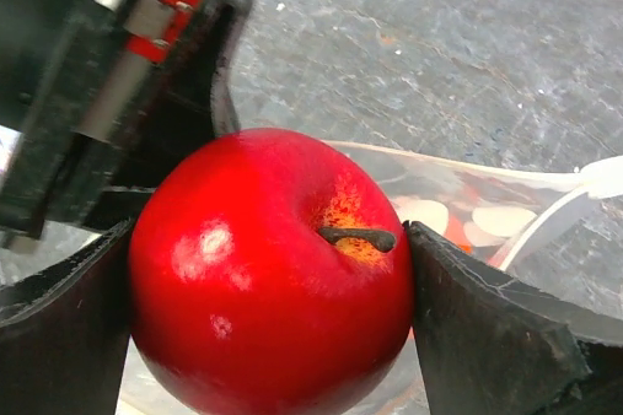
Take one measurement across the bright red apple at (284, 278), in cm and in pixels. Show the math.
True size ≈ 7.1 cm
Edges: (132, 286), (410, 272)
Apparent size = √((410 − 132)² + (286 − 272)²) = 278 px
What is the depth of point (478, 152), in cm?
41.0
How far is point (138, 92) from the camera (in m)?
0.111
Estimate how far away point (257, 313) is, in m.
0.103
